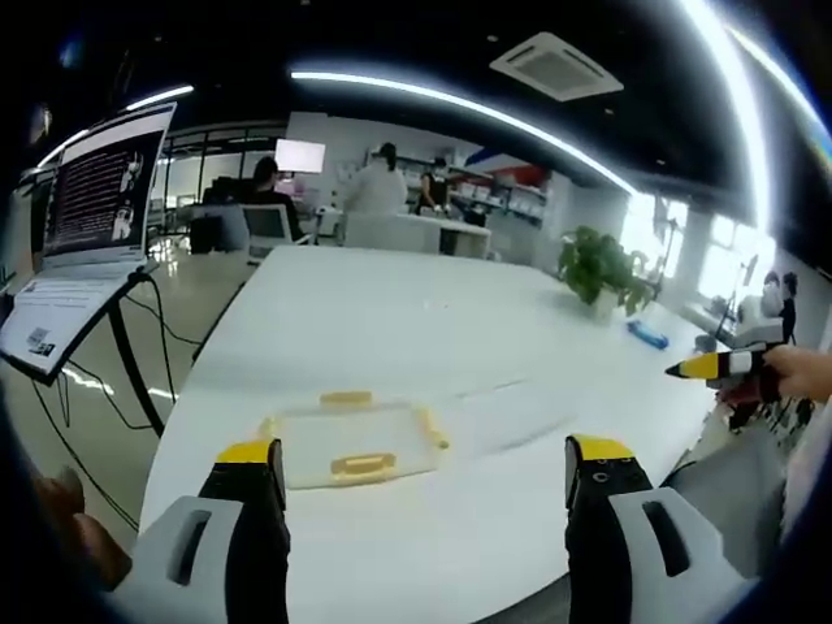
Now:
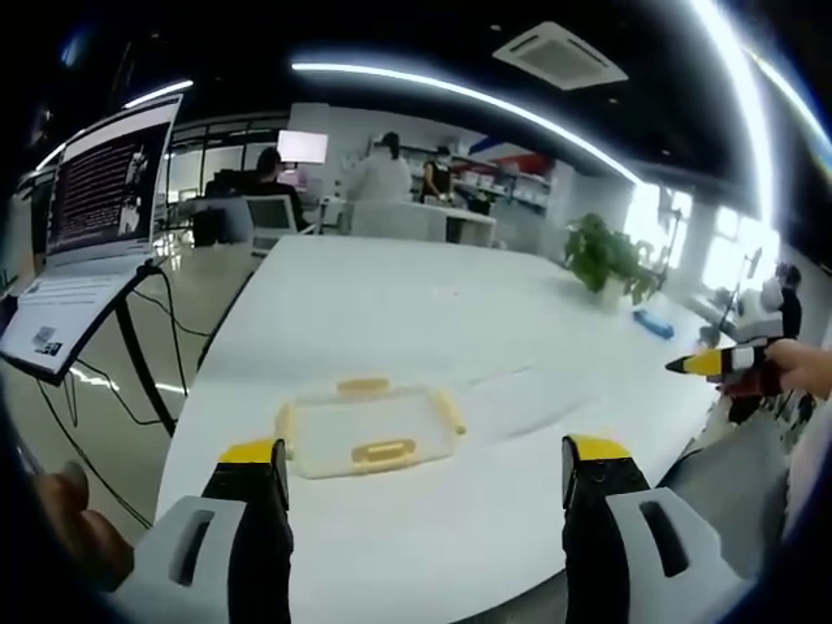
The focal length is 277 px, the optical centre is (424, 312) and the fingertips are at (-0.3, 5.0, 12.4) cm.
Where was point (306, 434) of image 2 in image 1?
[288, 445]
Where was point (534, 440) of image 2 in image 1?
[523, 453]
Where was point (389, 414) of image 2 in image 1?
[371, 427]
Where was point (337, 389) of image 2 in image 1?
[320, 401]
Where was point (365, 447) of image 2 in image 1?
[345, 460]
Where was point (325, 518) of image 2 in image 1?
[304, 528]
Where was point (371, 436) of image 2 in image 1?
[351, 449]
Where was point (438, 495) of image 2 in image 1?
[418, 510]
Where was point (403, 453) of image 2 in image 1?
[382, 466]
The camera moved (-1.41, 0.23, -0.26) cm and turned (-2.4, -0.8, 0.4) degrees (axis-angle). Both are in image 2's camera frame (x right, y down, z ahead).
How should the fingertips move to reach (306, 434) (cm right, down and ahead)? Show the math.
Match in image 1: (288, 445)
Lens distortion: too large to triangulate
Depth by eye ≈ 25.4 cm
Right of the camera ≈ -12.5 cm
Down from the camera ≈ 12.9 cm
Offset = (right, down, depth) - fingertips = (-12.5, 12.9, 25.4) - (-0.3, 5.0, 12.4) = (-12.2, 7.9, 13.0) cm
Between the fingers? no
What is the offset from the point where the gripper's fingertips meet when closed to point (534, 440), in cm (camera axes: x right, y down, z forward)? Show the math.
Match in image 1: (523, 453)
Lens distortion: too large to triangulate
Depth by eye ≈ 29.3 cm
Right of the camera ≈ 13.6 cm
Down from the camera ≈ 15.6 cm
Offset = (right, down, depth) - fingertips = (13.6, 15.6, 29.3) - (-0.3, 5.0, 12.4) = (13.9, 10.6, 16.9) cm
Between the fingers? no
